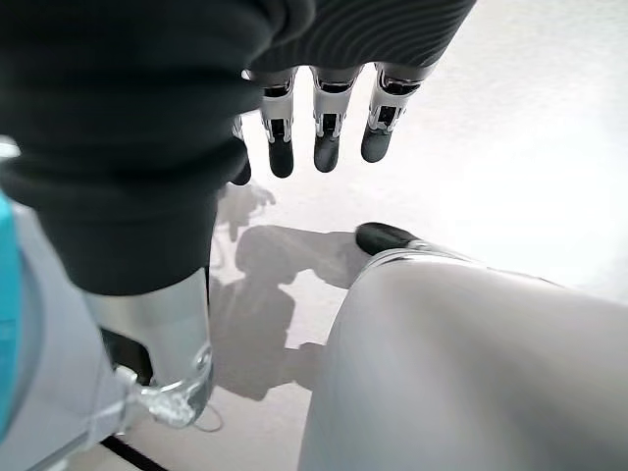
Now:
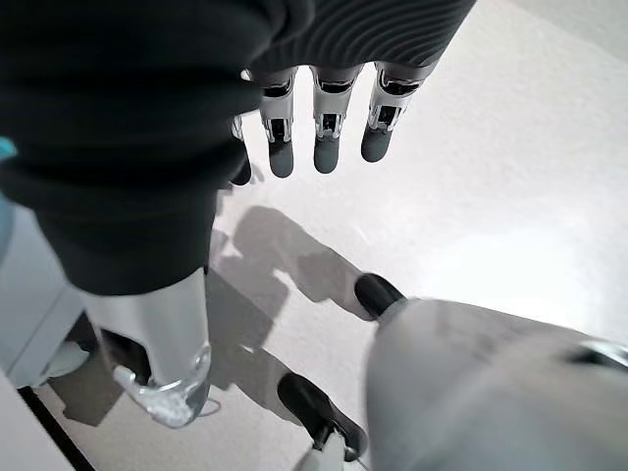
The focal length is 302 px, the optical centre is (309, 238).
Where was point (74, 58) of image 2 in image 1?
on the gripper
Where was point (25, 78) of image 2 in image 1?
on the gripper
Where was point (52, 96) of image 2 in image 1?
on the gripper
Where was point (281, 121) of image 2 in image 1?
on the gripper
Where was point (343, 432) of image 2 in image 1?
hidden
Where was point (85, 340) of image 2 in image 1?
hidden
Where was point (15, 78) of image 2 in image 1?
on the gripper
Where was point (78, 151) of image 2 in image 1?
on the gripper
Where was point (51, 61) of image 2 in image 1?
on the gripper
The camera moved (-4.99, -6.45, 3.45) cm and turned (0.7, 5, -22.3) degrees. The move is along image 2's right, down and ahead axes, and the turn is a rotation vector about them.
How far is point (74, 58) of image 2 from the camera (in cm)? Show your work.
Same point in image 1: it moves with the camera, so can't triangulate
Estimated depth ≈ 3.7 cm
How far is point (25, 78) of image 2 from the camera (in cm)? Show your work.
Same point in image 1: it moves with the camera, so can't triangulate
Estimated depth ≈ 3.8 cm
